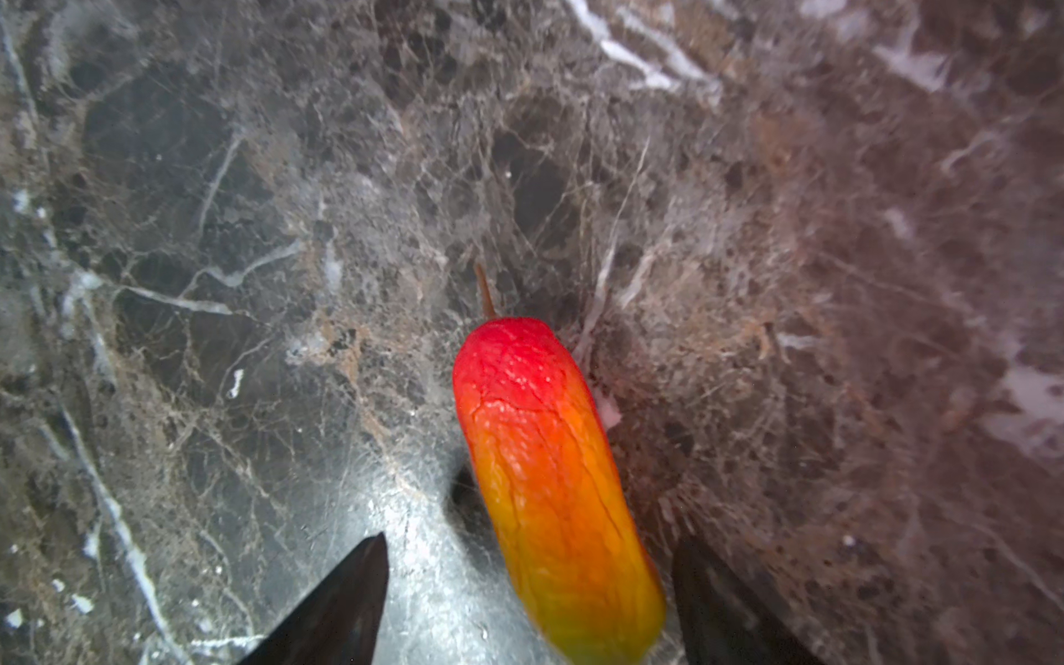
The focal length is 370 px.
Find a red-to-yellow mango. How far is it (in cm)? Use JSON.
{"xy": [547, 460], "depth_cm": 8.2}
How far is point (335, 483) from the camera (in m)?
0.122
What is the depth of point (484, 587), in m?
0.114
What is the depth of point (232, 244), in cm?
13.0
